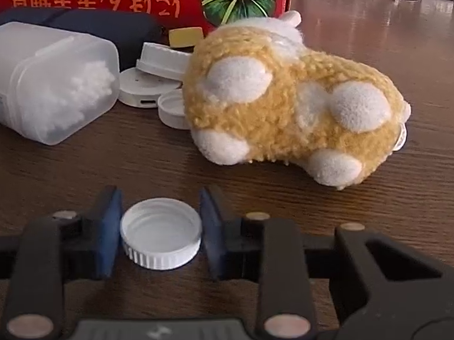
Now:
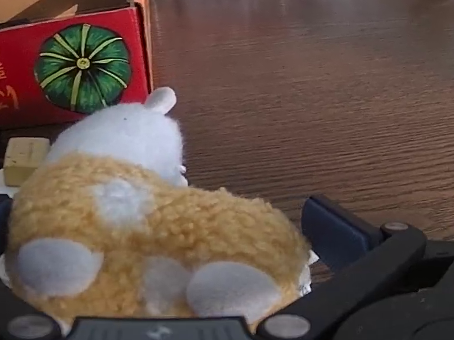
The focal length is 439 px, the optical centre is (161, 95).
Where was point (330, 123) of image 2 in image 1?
[416, 80]
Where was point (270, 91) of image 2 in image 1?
[373, 54]
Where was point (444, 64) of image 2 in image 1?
out of view
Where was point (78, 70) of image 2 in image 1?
out of view
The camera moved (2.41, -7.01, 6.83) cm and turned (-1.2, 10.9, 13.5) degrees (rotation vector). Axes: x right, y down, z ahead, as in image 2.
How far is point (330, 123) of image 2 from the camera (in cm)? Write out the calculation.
Match in image 1: (416, 80)
Lens distortion: too large to triangulate
Estimated depth: about 24.3 cm
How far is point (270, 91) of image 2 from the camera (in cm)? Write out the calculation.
Match in image 1: (373, 54)
Lens distortion: too large to triangulate
Estimated depth: about 28.5 cm
